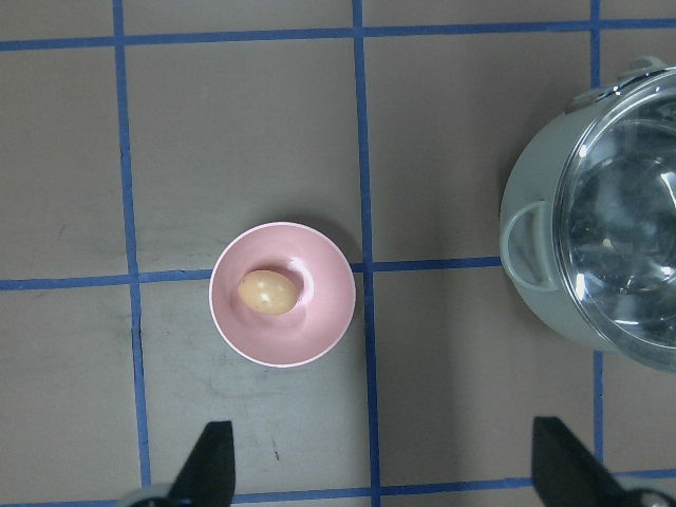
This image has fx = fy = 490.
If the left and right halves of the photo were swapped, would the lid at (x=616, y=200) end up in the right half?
no
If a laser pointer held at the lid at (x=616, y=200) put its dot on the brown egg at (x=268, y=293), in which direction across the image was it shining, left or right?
left
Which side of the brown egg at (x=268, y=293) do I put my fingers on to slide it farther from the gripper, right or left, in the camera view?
right
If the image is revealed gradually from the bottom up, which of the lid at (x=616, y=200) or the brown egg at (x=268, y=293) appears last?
the lid
